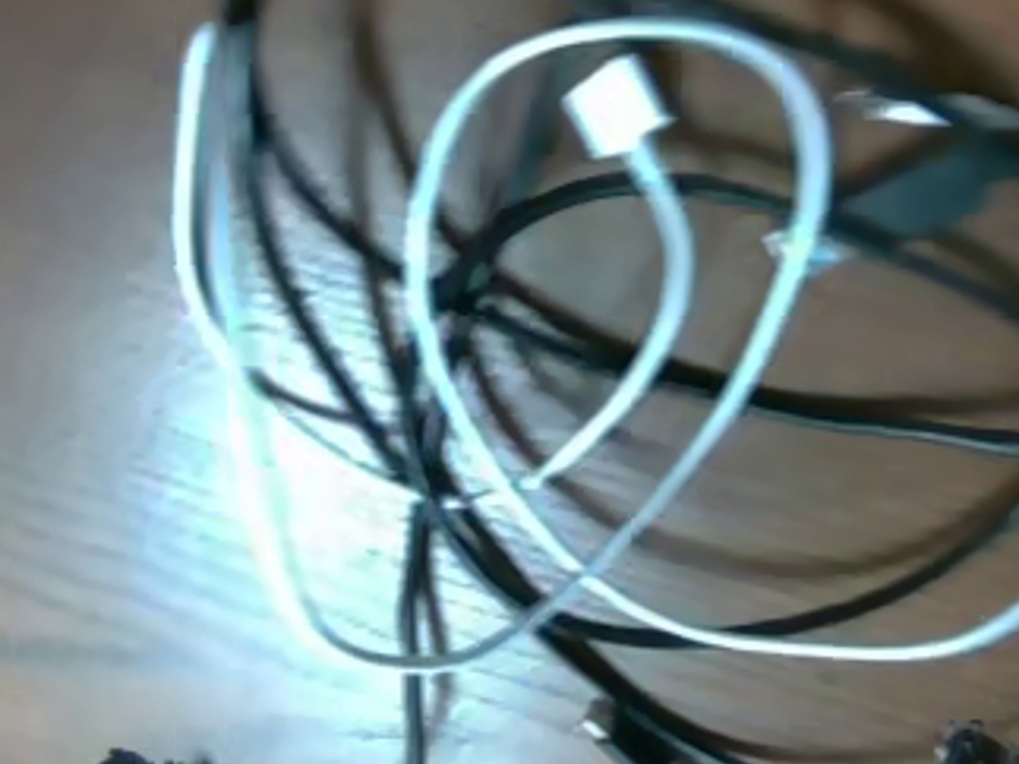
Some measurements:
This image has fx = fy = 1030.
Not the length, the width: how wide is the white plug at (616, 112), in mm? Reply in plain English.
Edge to edge, the white plug at (616, 112) spans 16 millimetres.
